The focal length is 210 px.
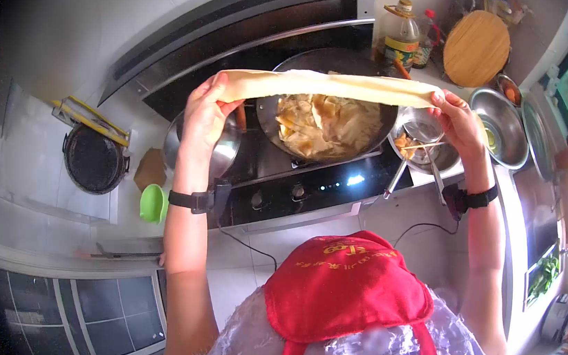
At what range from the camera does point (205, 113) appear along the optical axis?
0.301 metres

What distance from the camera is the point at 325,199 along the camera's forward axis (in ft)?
2.271

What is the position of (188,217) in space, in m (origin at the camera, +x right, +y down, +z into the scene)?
(-0.155, 0.065, 0.316)

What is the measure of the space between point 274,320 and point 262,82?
328 millimetres

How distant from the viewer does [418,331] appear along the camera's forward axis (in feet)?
0.468

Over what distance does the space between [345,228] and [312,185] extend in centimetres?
79.6

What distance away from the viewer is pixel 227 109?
0.343m

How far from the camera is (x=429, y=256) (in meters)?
1.438

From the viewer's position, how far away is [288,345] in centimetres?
16.3

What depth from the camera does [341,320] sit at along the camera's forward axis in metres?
0.179

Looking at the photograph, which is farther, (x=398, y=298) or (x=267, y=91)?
(x=267, y=91)

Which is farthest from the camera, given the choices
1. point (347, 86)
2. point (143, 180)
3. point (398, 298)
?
point (143, 180)

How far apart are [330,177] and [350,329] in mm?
531

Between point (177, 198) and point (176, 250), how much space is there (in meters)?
0.086

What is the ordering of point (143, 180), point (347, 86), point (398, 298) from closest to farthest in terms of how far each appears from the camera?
point (398, 298), point (347, 86), point (143, 180)

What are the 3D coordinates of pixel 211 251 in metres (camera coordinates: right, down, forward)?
(-0.489, 0.487, 1.301)

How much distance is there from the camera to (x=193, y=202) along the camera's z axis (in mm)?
318

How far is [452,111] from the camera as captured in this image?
259 mm

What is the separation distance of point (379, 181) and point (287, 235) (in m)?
0.878

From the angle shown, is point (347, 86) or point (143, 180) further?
point (143, 180)

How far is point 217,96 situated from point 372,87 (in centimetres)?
24.6

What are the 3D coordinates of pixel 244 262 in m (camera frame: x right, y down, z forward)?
(-0.282, 0.594, 1.392)
